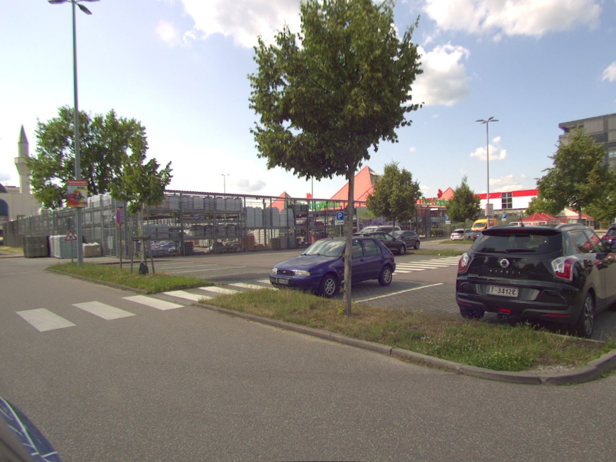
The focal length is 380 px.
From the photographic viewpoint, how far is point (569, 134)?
1854cm

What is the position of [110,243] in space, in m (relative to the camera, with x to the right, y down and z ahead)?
(-14.11, 0.85, 28.09)

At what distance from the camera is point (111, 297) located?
32.3 feet

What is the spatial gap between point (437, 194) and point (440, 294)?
69128 millimetres

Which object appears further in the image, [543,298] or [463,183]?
[463,183]

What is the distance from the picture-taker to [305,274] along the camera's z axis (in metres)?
8.72

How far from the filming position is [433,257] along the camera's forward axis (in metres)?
21.9

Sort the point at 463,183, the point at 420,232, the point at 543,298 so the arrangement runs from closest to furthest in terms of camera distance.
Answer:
1. the point at 543,298
2. the point at 463,183
3. the point at 420,232

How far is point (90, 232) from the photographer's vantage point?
104ft

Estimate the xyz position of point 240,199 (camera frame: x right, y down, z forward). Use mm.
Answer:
(-5798, -2658, 33447)

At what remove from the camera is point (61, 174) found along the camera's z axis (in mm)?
59906

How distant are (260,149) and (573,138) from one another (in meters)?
18.2

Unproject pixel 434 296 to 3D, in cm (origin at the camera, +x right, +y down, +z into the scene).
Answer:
(293, 146, 876)

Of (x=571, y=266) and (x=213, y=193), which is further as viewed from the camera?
(x=213, y=193)

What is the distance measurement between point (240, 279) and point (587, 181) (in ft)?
55.2

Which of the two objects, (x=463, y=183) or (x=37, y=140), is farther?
(x=37, y=140)

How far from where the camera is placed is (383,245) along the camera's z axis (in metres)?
10.7

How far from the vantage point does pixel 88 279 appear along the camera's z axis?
13.7 meters

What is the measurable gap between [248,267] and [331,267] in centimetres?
989

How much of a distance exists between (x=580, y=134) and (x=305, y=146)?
60.2 feet

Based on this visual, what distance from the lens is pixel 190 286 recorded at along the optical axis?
35.6 ft

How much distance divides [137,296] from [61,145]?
6509cm

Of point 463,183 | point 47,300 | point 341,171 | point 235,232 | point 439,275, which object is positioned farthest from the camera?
point 463,183
